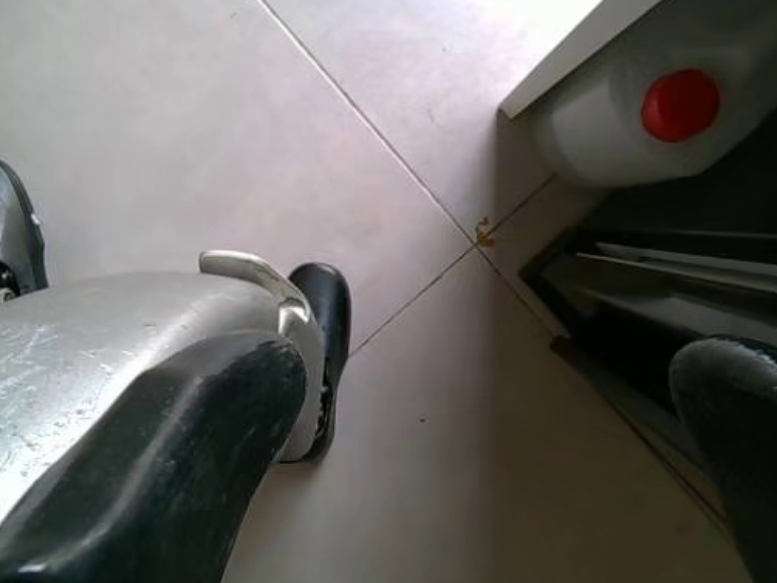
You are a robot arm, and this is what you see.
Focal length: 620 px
Verify: width of the red cap > 10 cm?
(A) Yes
(B) No
(B)
please estimate depth for the red cap
(A) 9.6 cm
(B) 19.0 cm
(C) 74.4 cm
(D) 37.6 cm
(D)
